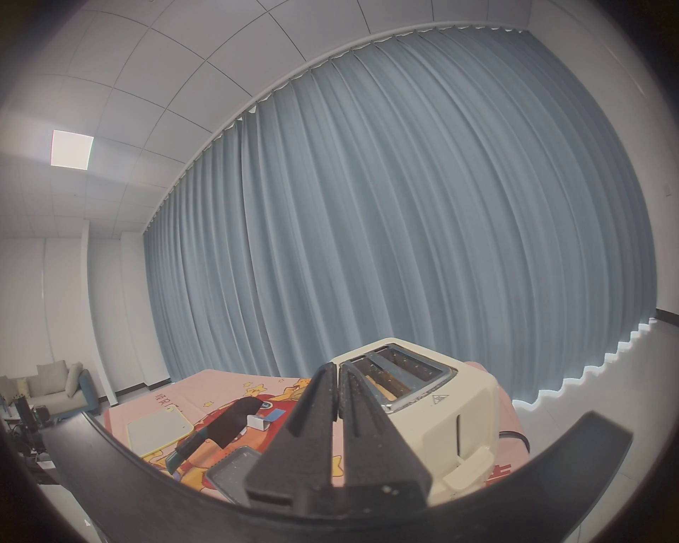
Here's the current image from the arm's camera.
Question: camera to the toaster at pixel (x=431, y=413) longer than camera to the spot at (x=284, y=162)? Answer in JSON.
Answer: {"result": false}

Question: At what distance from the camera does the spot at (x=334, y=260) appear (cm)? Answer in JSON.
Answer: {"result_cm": 100.7}

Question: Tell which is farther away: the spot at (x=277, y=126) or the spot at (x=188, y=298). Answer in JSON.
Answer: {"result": "spot at (x=188, y=298)"}

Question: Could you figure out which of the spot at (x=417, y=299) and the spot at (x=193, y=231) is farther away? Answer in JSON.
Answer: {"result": "spot at (x=193, y=231)"}

